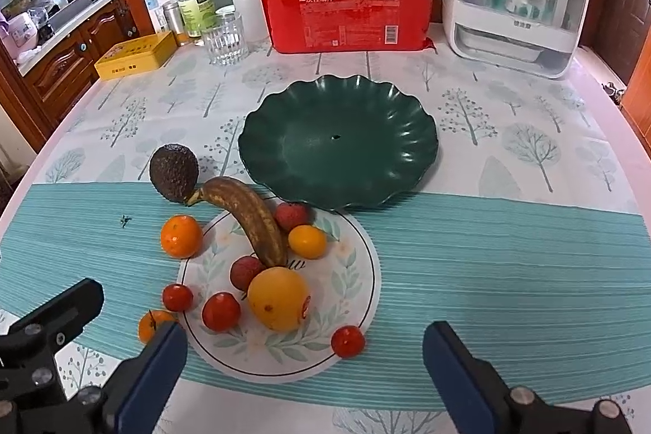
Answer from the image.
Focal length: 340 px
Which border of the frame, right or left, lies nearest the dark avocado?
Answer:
Left
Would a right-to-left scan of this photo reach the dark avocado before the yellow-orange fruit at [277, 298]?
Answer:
No
